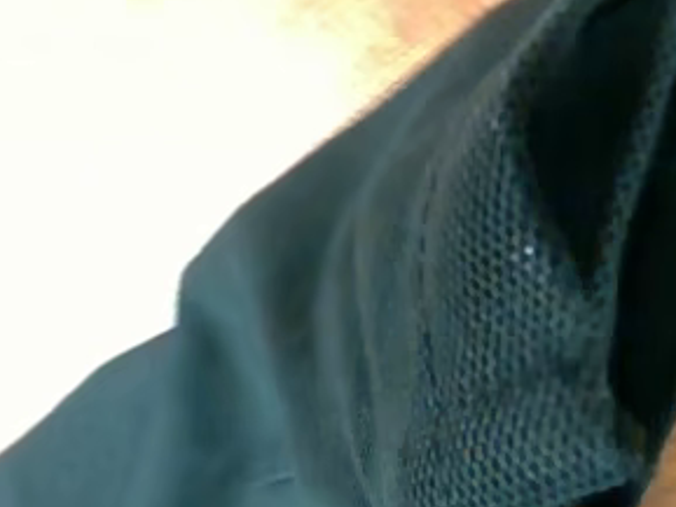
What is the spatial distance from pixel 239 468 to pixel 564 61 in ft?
0.81

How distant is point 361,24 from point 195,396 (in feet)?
0.48

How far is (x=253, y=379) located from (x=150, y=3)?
5.66 inches

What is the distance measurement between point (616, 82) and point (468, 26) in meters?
0.17

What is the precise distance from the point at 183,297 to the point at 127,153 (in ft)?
0.20

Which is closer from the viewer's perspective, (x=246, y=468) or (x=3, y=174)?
(x=246, y=468)

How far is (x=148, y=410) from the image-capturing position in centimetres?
31.4

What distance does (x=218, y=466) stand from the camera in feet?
0.97

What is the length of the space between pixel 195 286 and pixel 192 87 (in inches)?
2.86

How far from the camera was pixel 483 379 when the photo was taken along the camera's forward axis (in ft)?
0.23

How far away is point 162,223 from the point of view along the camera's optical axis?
0.32m

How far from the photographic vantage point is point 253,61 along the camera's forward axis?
0.920 ft

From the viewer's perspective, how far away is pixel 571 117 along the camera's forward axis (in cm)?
7.5

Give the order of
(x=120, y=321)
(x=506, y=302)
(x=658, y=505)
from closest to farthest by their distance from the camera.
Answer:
(x=506, y=302), (x=658, y=505), (x=120, y=321)

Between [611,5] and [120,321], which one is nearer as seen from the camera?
[611,5]

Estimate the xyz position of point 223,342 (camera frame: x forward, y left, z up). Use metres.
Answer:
(0.281, 0.039, -0.032)

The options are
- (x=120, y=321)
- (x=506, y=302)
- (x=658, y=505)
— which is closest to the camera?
(x=506, y=302)

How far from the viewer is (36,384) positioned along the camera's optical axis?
0.37m

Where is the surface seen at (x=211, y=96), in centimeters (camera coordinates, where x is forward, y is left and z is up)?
(29.3, 4.3, 5.6)

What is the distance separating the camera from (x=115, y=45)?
1.036 feet

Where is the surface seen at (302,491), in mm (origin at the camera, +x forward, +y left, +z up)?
(262, 11, -82)

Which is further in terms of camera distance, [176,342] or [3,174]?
[3,174]

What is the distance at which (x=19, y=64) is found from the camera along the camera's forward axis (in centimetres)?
34.6
